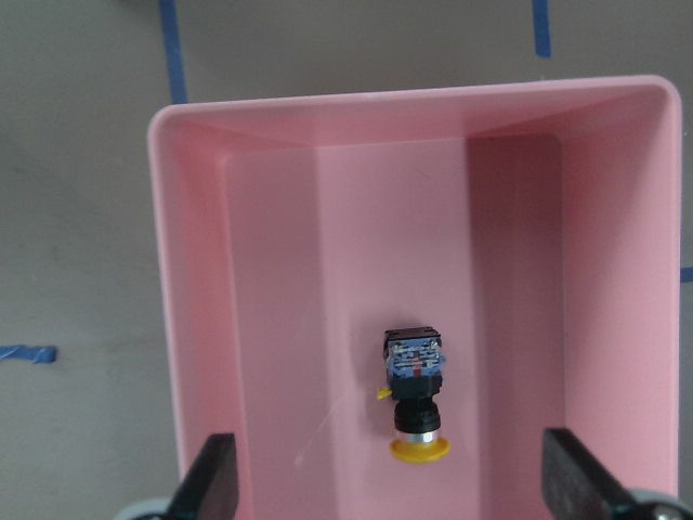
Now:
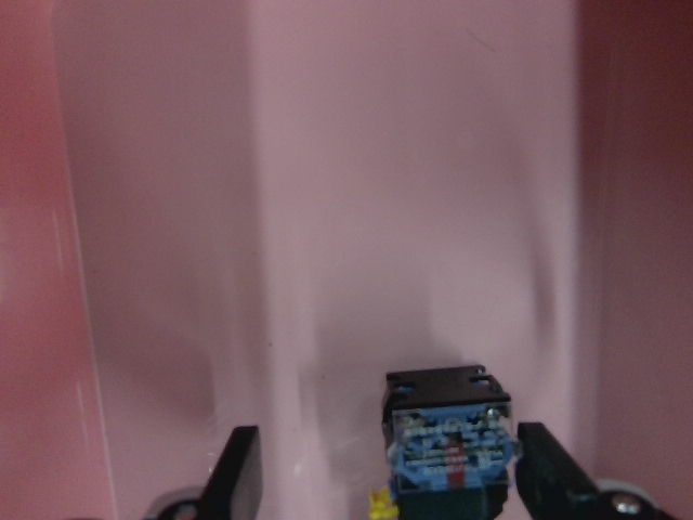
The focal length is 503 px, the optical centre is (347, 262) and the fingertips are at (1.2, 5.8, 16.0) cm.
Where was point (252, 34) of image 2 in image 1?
[319, 175]
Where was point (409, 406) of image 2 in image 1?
[396, 339]
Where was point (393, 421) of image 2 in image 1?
[388, 348]
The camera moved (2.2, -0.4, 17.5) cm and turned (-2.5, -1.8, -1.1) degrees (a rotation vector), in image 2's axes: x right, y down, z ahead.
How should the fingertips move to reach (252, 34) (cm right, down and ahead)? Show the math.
Same point in image 1: (319, 175)
Lens distortion: small
Without the rotation = (319, 175) rotated by (2.5, 1.8, 1.1) degrees = (337, 152)
Shift in y = 152 - 34 = 118 px
Pixels from centre = 152 - 262 = -110 px
Depth = (focal length * move down - pixels from centre * move ahead) / shift = (503 * (-0.4) - (-110) * 17.5) / 118 = (-201.2 - (-1925)) / 118 = 1723.8 / 118 = 14.6 cm
Right of the camera = (x - centre x) * depth / focal length = (252 - 347) * 14.6 / 503 = -2.8 cm
Down from the camera = (y - centre y) * depth / focal length = (34 - 262) * 14.6 / 503 = -6.6 cm
From the fingertips = (right, down, depth) - fingertips = (-2.8, -6.6, 14.6) - (1.2, 5.8, 16.0) = (-4.0, -12.4, -1.4) cm
Would closing now pinch that exact spot? no
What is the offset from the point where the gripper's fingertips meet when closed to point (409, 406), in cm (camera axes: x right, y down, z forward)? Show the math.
Same point in image 1: (396, 339)
Lens distortion: small
Without the rotation = (396, 339) rotated by (2.5, 1.8, 1.1) degrees = (410, 318)
Shift in y = 318 - 406 = -88 px
Pixels from centre = 318 - 262 = 56 px
Depth = (focal length * move down - pixels from centre * move ahead) / shift = (503 * (-0.4) - 56 * 17.5) / (-88) = (-201.2 - 980) / (-88) = -1181.2 / (-88) = 13.4 cm
Right of the camera = (x - centre x) * depth / focal length = (409 - 347) * 13.4 / 503 = 1.7 cm
Down from the camera = (y - centre y) * depth / focal length = (406 - 262) * 13.4 / 503 = 3.8 cm
From the fingertips = (right, down, depth) - fingertips = (1.7, 3.8, 13.4) - (1.2, 5.8, 16.0) = (0.5, -2.0, -2.6) cm
Would closing now pinch that exact spot? no
